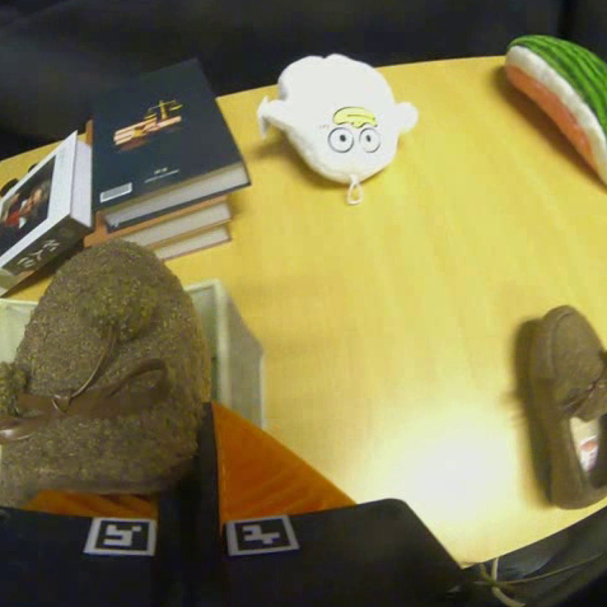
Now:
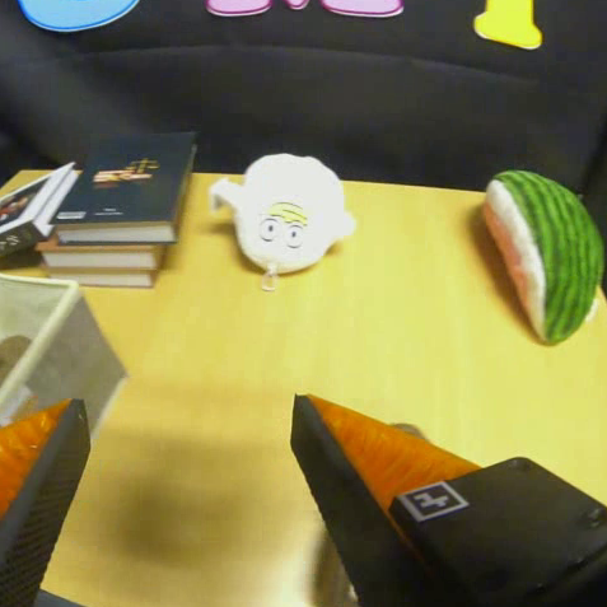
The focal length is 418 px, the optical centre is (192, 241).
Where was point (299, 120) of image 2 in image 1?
[298, 21]
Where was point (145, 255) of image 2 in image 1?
[219, 208]
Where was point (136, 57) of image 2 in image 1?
[93, 0]
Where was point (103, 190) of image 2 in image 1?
[134, 151]
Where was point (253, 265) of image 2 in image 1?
[331, 181]
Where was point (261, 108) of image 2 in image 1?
[254, 18]
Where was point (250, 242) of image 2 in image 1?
[322, 158]
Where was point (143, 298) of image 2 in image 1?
[226, 254]
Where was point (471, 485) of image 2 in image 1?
on the gripper
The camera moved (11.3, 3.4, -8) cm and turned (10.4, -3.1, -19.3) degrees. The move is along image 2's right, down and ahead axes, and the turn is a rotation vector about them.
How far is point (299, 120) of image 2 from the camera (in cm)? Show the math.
Match in image 1: (298, 21)
Lens distortion: too large to triangulate
Depth by eye ≈ 75.0 cm
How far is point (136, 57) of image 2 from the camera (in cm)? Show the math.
Match in image 1: (93, 0)
Lens distortion: too large to triangulate
Depth by eye ≈ 72.8 cm
